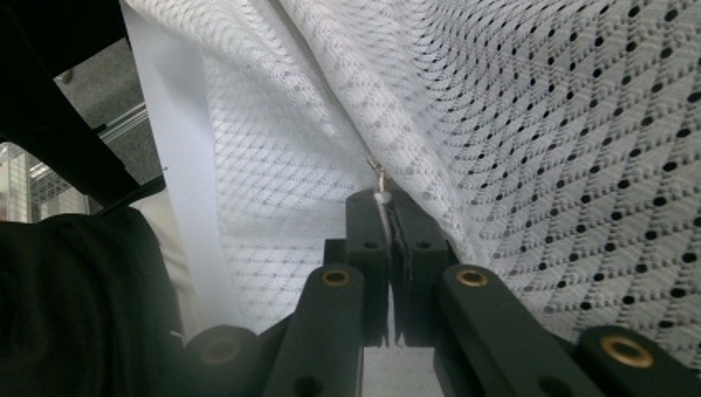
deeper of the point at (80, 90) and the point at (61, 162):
point at (80, 90)
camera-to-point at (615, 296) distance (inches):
3.6
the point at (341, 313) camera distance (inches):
2.4
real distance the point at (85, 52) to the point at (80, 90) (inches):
9.1
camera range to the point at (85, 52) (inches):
49.2
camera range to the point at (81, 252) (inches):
10.5
